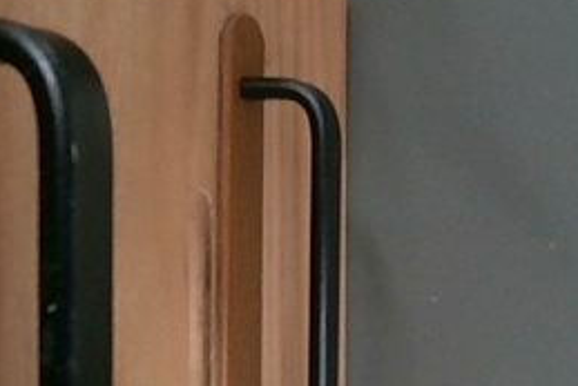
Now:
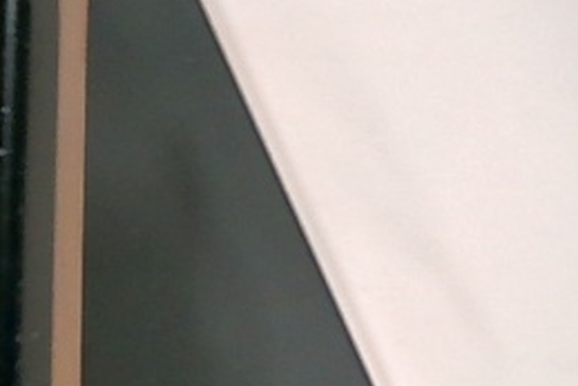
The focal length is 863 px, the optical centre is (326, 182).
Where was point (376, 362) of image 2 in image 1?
out of view
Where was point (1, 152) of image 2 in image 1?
moved
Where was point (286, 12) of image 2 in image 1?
out of view
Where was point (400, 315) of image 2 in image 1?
out of view
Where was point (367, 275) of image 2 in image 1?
out of view
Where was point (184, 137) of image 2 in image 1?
out of view
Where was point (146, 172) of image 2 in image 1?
out of view
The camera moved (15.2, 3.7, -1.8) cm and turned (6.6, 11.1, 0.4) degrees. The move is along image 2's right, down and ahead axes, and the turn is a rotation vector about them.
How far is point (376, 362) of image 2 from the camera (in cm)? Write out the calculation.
Same point in image 1: out of view, so can't triangulate
Depth by eye ≈ 38.4 cm
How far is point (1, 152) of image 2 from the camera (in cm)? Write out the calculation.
Same point in image 1: it moved, so can't triangulate
Depth by eye ≈ 12.7 cm
